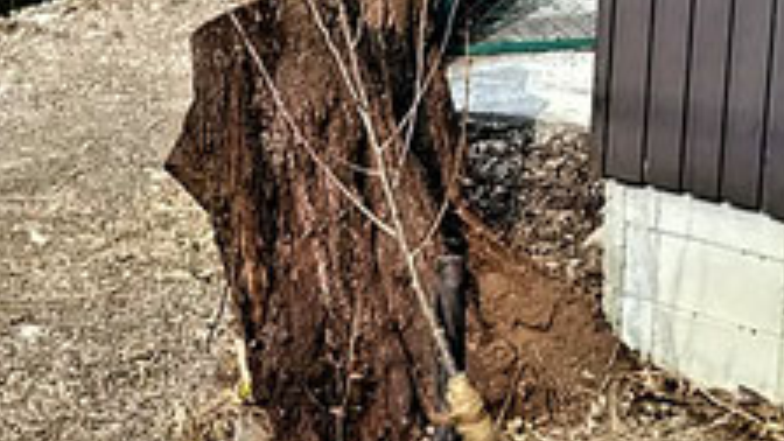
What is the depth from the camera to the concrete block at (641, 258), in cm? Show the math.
Edges: (641, 228), (640, 297)
True size across the line of sight ≈ 20.7 cm
Size in pixels = √((641 − 640)² + (297 − 228)²) = 69 px
Focal length ≈ 1690 px
Distance from the camera = focal length × true size / size in pixels = 1690 × 20.7 / 69 = 507.0 cm
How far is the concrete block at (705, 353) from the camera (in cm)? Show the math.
Edges: (650, 347), (778, 367)
True size across the line of sight ≈ 37.6 cm
Size in pixels = √((778 − 650)² + (367 − 347)²) = 130 px
Distance from the camera = focal length × true size / size in pixels = 1690 × 37.6 / 130 = 488.8 cm
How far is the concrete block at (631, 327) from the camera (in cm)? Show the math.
Edges: (641, 303), (641, 360)
True size across the line of sight ≈ 17.3 cm
Size in pixels = 360 − 303 = 57 px
Distance from the camera = focal length × true size / size in pixels = 1690 × 17.3 / 57 = 512.9 cm
